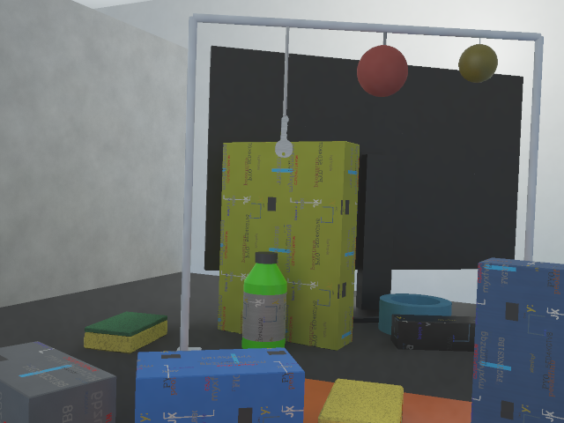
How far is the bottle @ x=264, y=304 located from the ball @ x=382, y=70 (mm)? 326
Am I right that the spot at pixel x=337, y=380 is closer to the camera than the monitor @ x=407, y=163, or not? yes
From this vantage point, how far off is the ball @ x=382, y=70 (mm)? 610
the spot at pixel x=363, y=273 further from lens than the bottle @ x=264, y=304 yes
